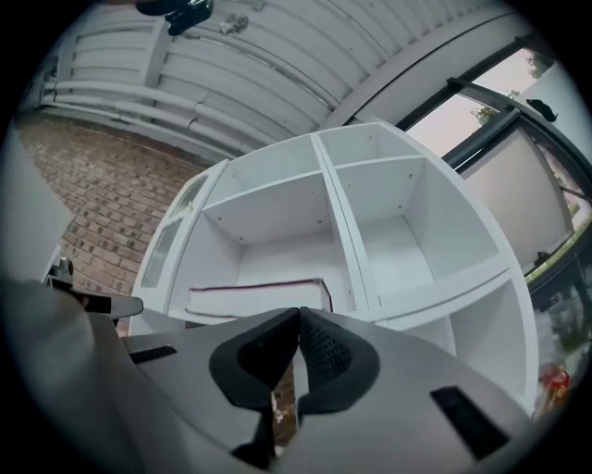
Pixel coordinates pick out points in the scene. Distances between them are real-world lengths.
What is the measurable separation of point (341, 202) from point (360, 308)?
0.630 feet

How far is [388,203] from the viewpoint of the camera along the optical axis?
430 mm

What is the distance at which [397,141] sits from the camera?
383 millimetres

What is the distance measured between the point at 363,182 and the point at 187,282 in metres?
0.568

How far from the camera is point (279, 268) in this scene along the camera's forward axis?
513 millimetres

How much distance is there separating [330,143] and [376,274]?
55.8cm

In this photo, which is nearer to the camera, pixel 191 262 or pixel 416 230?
pixel 191 262

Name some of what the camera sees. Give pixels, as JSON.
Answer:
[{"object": "book", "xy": [259, 298]}]

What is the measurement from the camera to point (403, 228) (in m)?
0.457

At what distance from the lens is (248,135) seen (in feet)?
3.319

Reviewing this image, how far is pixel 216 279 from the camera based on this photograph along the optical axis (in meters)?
0.435

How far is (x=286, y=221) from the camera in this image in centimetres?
49.3

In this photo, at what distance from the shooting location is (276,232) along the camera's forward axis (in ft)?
1.791

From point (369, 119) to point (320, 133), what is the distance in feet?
2.686

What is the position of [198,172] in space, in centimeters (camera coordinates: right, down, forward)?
(-89.4, -57.7, 104.2)

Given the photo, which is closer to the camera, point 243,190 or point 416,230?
point 416,230

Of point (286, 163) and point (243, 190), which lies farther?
point (243, 190)

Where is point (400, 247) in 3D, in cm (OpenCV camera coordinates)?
(36.1, 3.9, 42.8)
